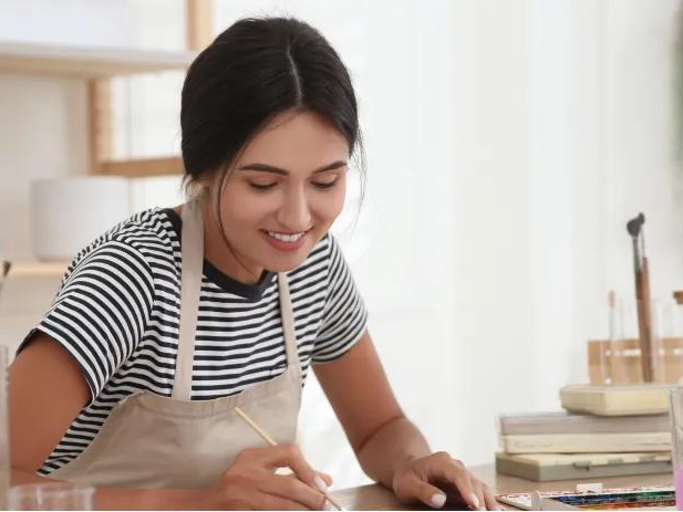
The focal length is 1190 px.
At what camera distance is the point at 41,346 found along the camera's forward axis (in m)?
1.37

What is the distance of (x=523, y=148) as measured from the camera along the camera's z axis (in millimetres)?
3899

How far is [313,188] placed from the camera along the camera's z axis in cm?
150

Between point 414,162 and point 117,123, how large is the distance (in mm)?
1099

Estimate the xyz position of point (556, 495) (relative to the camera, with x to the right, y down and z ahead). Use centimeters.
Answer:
(27, 30, 150)

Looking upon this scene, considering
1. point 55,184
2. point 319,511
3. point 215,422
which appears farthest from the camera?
point 55,184

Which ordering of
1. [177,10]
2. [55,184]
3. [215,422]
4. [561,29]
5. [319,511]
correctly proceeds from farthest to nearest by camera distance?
[561,29]
[177,10]
[55,184]
[215,422]
[319,511]

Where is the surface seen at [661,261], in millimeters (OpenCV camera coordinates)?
(990, 17, 3729)

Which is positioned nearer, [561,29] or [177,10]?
[177,10]

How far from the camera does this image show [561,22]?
387 centimetres

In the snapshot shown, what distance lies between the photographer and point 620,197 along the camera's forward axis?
3.81 meters

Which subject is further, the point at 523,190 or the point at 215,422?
the point at 523,190

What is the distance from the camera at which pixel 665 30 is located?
146 inches

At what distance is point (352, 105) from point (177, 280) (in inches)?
13.0

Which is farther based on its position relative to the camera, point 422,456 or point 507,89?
point 507,89

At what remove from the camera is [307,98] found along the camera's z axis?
1.49 m

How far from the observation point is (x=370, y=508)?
1.47 metres

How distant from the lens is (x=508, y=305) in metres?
3.95

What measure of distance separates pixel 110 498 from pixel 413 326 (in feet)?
8.36

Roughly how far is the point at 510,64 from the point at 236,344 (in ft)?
8.09

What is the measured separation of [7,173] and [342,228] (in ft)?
3.53

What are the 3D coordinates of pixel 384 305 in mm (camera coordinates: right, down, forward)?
(134, 155, 3706)

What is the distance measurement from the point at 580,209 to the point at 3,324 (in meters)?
1.92
